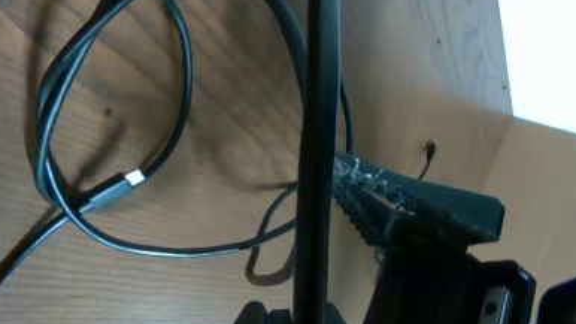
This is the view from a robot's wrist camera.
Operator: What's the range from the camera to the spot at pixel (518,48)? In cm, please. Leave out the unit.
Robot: 78.0
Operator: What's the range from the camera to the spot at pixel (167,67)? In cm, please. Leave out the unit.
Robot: 24.0
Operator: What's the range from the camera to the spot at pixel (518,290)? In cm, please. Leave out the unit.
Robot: 19.3
